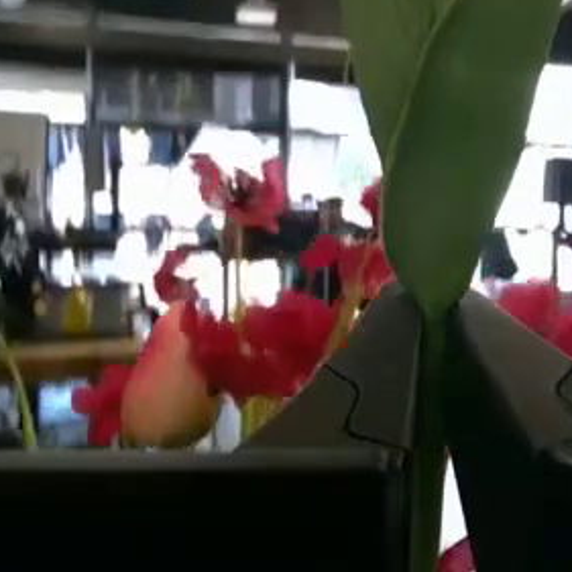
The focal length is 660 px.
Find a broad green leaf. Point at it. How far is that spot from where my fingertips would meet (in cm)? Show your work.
Where the fingertips would meet: at (441, 316), depth ≈ 10.9 cm
Broad green leaf: at (459, 141), depth ≈ 10.0 cm
Forward = object depth - fingertip depth = 10.0 - 10.9 = -0.9 cm
Right of the fingertips ≈ 0.2 cm
Down from the fingertips ≈ -2.8 cm
Total distance = √(forward² + right² + down²) = √((-0.9)² + 0.2² + (-2.8)²) = 2.9 cm
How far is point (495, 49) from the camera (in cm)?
9.8
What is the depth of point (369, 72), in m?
0.107
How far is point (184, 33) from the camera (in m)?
4.679
